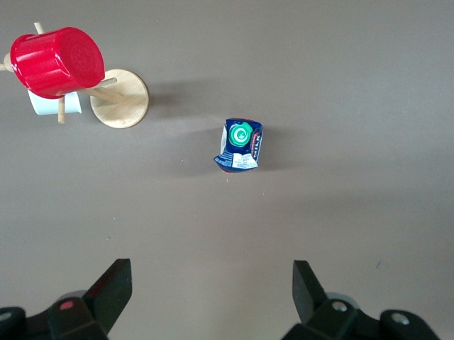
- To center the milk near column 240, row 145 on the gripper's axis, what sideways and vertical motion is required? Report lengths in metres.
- Right: 0.027 m, up: 0.081 m
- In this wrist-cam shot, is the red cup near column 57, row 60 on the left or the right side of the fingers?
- Left
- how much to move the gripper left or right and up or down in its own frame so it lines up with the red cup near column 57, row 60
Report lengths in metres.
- Left: 0.170 m, up: 0.169 m
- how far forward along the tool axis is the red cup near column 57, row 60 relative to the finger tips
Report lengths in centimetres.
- 13.5 cm
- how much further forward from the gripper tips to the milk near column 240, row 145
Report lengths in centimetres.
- 24.9 cm
